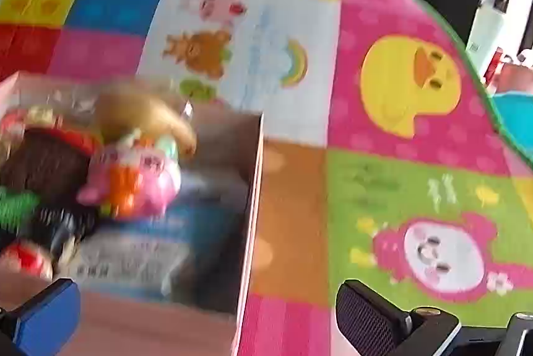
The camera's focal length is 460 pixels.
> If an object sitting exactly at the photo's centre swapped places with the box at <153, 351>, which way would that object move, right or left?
left
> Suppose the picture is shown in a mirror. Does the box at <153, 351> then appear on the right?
yes
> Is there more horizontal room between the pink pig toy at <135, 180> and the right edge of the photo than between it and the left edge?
yes
